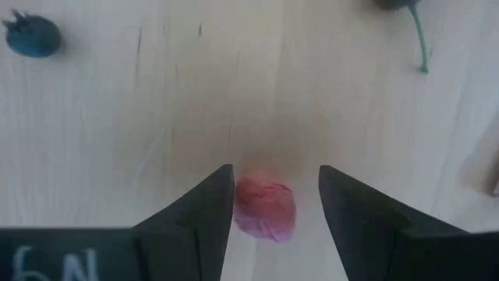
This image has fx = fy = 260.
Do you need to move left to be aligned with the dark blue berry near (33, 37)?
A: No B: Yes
B: Yes
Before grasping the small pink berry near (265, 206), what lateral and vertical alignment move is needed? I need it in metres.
0.004m left and 0.004m down
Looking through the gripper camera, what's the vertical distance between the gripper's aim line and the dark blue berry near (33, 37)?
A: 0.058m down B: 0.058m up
B: 0.058m up
